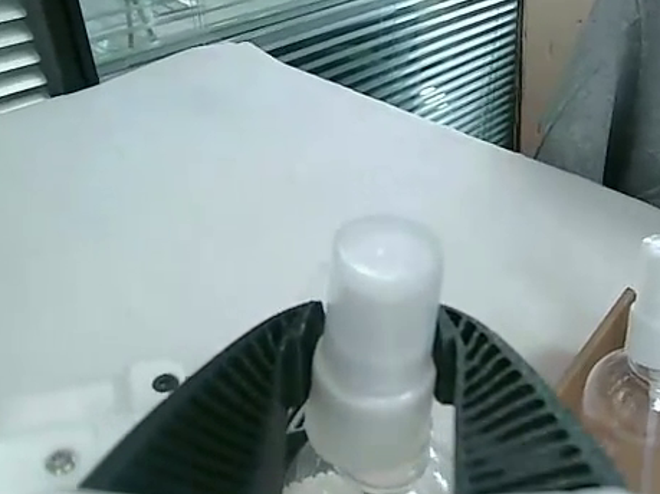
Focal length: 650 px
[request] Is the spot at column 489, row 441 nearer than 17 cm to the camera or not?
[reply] Yes.
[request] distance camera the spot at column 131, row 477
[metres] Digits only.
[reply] 0.084
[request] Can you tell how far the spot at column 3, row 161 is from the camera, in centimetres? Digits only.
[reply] 56.7
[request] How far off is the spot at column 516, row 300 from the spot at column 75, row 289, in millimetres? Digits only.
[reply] 284
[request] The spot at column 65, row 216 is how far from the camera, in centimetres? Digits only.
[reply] 49.6
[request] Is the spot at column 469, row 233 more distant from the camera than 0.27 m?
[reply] Yes.
